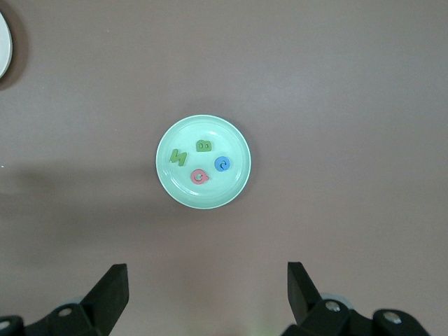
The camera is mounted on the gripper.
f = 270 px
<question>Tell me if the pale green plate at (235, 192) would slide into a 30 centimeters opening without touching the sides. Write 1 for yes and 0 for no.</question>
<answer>1</answer>
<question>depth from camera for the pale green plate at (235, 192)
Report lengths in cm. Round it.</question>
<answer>I'd estimate 57 centimeters.</answer>
